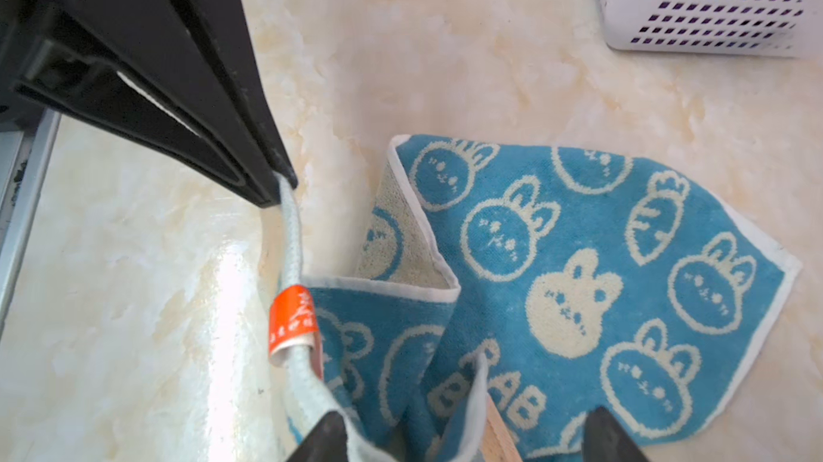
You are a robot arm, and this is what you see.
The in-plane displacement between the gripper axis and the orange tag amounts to 47 mm left and 8 mm up.
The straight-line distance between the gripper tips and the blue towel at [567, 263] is 184 mm.
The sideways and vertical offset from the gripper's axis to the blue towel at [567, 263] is 71 mm right and 64 mm down.
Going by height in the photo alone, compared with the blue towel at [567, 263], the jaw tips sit lower.
